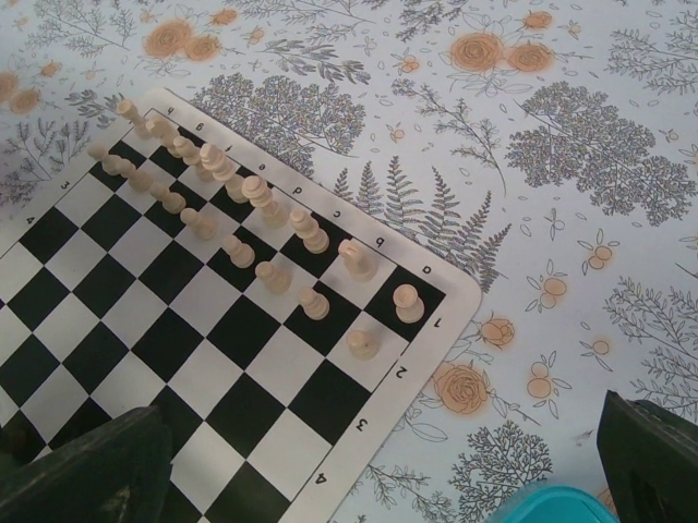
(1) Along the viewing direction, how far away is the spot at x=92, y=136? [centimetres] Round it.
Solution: Roughly 41 centimetres from the viewpoint.
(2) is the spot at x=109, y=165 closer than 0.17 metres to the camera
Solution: no
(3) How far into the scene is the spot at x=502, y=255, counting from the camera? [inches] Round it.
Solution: Estimated at 11 inches.
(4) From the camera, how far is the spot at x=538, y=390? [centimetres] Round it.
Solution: 25 centimetres.
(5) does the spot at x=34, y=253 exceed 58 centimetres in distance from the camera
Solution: no
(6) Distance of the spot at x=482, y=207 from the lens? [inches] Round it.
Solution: Maybe 12 inches.
